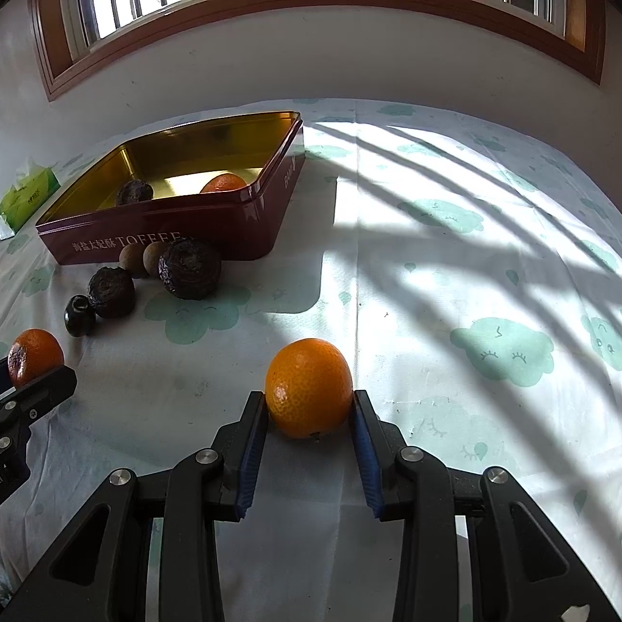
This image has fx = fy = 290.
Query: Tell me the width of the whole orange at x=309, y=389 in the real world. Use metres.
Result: Maybe 0.033 metres.
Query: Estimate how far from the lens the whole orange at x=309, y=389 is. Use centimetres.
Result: 10.1 centimetres or so.
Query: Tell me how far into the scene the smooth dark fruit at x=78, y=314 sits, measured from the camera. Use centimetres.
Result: 14.6 centimetres.
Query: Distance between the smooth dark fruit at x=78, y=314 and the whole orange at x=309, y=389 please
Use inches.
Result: approx 6.1 inches
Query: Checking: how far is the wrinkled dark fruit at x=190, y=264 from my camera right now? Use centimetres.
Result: Roughly 15.6 centimetres from the viewpoint.
